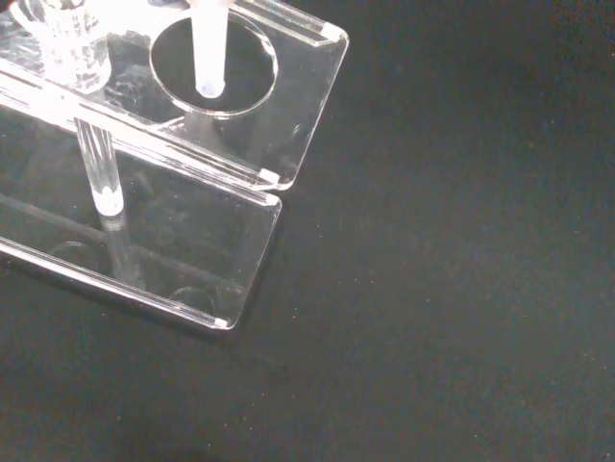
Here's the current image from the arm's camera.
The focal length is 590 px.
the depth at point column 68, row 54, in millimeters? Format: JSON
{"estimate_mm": 212}
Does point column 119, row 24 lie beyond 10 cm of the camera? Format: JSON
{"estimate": true}
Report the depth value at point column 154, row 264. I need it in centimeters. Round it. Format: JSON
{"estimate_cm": 37}
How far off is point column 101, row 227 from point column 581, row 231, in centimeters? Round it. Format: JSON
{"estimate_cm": 34}
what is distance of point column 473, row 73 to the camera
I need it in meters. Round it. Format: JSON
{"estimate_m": 0.48}
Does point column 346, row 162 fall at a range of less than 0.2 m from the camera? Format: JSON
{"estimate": false}
